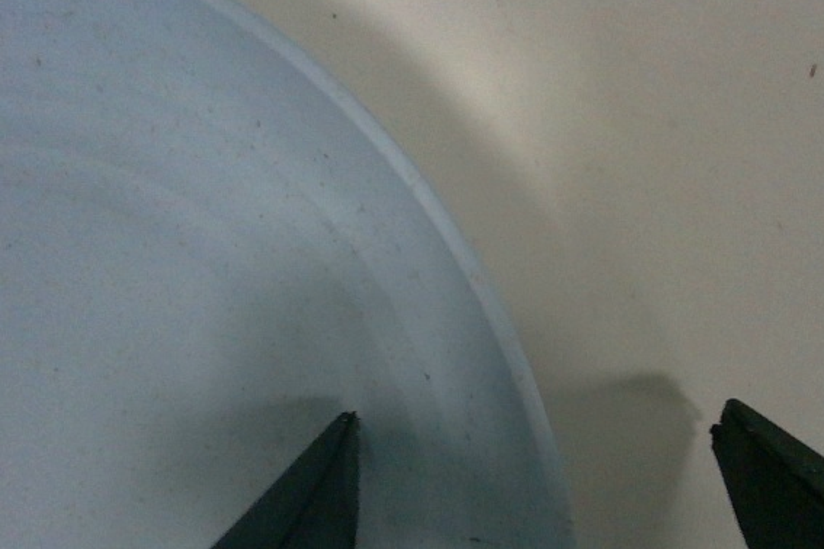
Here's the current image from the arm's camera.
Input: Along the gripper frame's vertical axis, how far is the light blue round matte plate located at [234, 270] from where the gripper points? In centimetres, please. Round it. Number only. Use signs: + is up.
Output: 2
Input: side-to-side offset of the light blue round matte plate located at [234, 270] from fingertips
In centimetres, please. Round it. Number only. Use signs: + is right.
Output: -5
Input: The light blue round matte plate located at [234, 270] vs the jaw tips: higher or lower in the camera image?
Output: higher
